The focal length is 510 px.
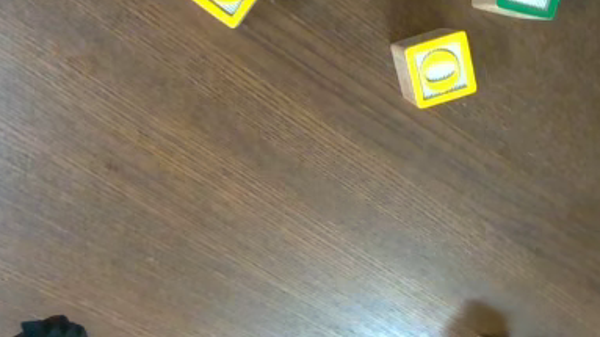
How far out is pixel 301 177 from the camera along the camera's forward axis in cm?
28.1

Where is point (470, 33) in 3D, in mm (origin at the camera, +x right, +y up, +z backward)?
(90, 71, -262)

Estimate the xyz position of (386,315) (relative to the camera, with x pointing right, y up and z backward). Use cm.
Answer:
(5.3, -9.0, -31.0)

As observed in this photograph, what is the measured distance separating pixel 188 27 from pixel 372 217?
0.141 metres

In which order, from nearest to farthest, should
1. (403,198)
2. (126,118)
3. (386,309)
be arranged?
(126,118) → (403,198) → (386,309)

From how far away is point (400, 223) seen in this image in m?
0.292

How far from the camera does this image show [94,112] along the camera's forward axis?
265 mm

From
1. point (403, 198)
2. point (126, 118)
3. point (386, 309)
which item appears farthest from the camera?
point (386, 309)

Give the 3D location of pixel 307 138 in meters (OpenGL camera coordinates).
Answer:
(0.005, 0.016, -0.274)

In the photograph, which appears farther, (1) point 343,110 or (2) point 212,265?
(2) point 212,265

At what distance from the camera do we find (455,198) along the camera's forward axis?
0.948 feet

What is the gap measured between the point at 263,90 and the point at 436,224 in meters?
0.126

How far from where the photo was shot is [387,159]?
28.0 centimetres

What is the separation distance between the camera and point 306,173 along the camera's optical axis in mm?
280

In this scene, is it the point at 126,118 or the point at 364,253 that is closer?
the point at 126,118

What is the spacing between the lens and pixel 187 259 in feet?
0.959

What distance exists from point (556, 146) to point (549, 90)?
3.4 cm

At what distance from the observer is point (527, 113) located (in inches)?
10.87

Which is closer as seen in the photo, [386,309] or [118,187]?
[118,187]

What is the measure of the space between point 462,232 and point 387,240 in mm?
45

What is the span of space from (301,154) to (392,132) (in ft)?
0.167

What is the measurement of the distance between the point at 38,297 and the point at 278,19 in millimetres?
203

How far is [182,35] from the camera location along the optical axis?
0.256 meters
